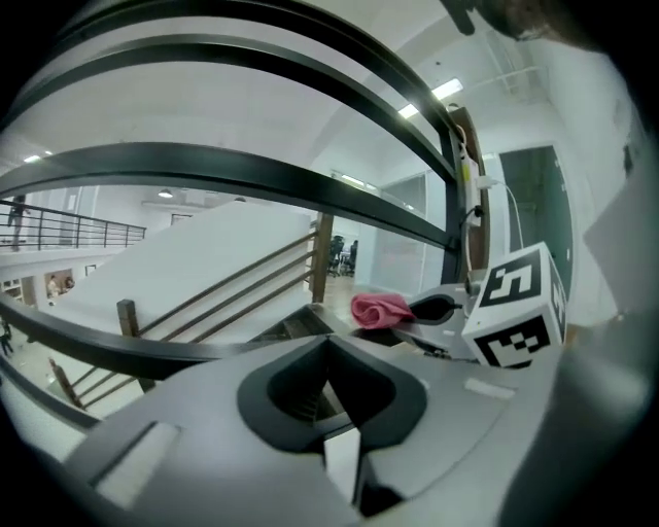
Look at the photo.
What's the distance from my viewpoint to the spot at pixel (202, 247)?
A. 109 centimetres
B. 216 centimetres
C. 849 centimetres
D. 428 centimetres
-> A. 109 centimetres
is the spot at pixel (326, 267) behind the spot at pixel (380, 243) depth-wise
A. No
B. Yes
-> A. No
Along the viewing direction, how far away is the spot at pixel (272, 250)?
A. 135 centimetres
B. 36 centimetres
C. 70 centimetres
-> A. 135 centimetres
